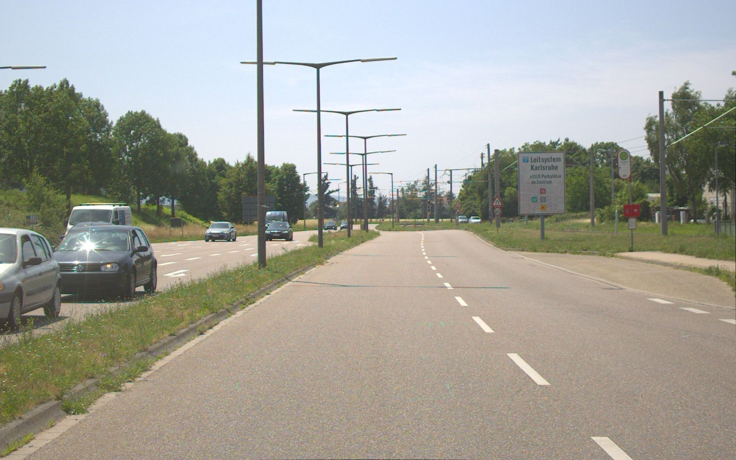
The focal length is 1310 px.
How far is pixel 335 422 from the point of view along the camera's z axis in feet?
32.8

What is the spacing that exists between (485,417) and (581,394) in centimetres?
163

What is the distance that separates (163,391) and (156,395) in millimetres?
196

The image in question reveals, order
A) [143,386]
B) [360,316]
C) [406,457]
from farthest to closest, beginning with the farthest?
1. [360,316]
2. [143,386]
3. [406,457]

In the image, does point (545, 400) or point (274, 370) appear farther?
point (274, 370)

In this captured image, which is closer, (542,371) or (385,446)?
(385,446)

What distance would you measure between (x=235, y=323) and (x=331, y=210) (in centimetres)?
4157

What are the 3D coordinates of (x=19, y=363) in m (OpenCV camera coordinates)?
(-3.18, 1.26, 12.06)

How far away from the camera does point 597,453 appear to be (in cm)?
874

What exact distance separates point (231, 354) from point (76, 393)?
443 centimetres

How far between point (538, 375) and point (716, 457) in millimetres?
4533

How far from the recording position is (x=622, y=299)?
2698cm

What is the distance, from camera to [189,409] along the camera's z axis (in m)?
10.7

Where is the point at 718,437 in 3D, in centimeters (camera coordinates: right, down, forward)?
(254, 151, 943)

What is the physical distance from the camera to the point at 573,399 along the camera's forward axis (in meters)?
11.4

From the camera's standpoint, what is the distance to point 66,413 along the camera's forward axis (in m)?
10.1

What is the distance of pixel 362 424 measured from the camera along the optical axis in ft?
32.9

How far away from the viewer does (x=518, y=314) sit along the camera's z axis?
72.6 ft

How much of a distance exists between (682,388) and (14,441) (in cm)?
627

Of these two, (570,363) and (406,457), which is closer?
(406,457)

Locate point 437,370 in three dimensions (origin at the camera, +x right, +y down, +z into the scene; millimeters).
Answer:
(738, 1486, 13539)

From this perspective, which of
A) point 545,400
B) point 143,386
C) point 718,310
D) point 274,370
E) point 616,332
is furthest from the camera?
point 718,310

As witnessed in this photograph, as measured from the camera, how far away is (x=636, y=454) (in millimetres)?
8713
